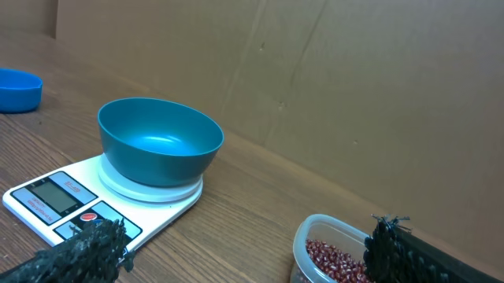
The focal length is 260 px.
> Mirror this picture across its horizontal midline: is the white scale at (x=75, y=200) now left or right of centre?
Left
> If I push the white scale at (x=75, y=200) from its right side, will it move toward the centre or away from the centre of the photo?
Away from the centre
